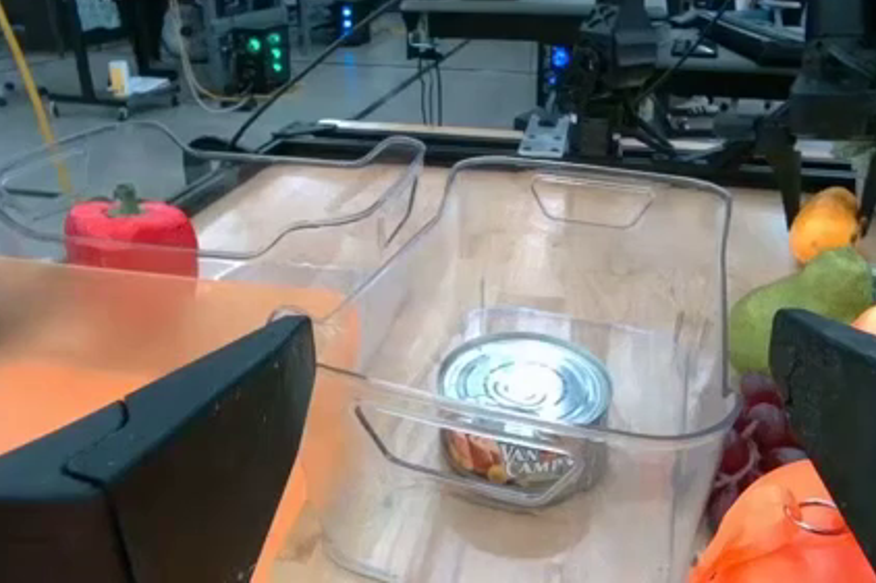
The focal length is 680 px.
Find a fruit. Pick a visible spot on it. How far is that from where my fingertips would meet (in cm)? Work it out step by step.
Where the fingertips would meet: at (541, 335), depth ≈ 11.0 cm
Fruit: at (825, 225), depth ≈ 49.9 cm
Forward = object depth - fingertip depth = 49.9 - 11.0 = 38.9 cm
Right of the fingertips ≈ 24.8 cm
Down from the fingertips ≈ -1.4 cm
Straight-line distance = sqrt(forward^2 + right^2 + down^2) = sqrt(38.9^2 + 24.8^2 + (-1.4)^2) = 46.2 cm
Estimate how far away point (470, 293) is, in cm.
48.1
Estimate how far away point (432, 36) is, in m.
1.155
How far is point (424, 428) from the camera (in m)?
0.347
